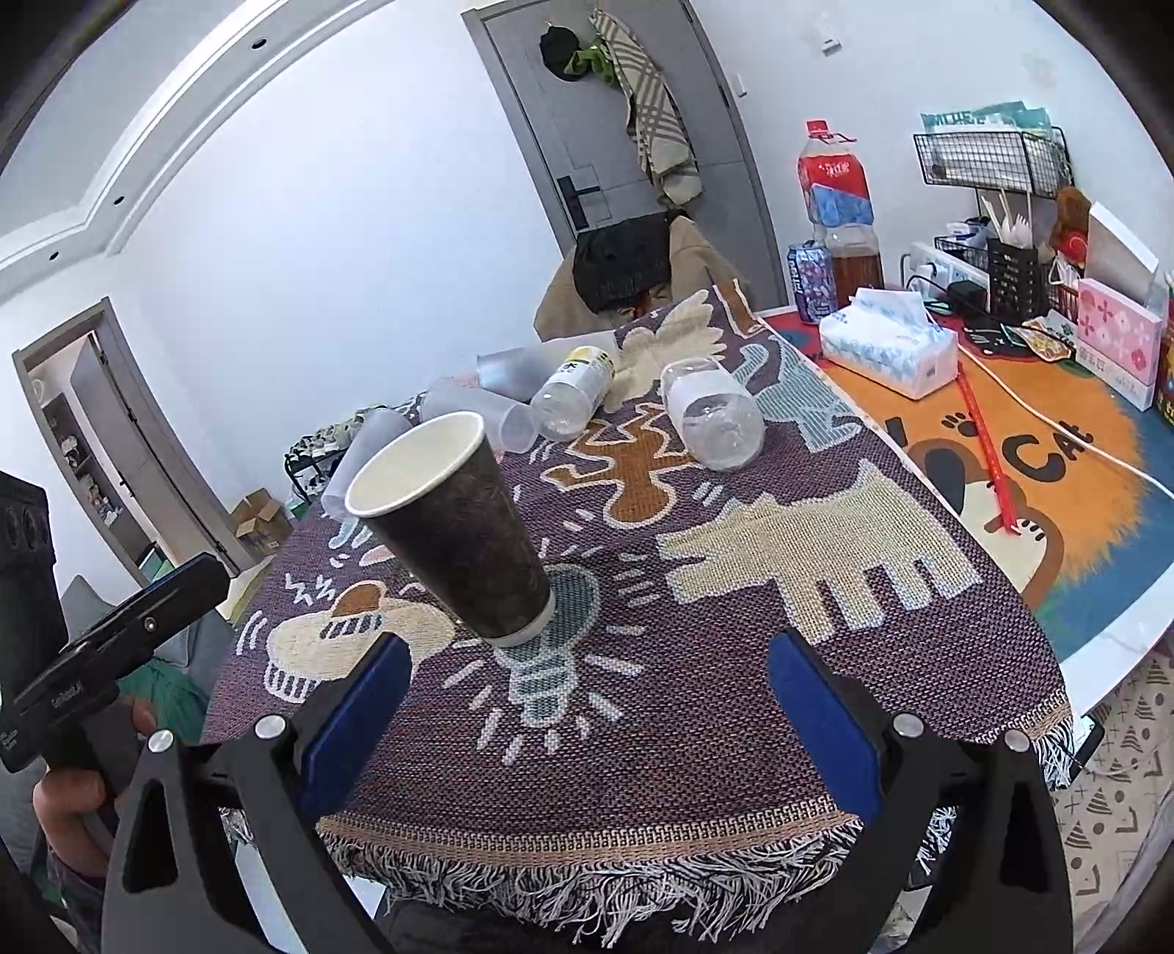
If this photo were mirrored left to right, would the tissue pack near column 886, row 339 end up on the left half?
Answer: yes
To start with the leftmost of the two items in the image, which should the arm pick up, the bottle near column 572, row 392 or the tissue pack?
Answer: the bottle
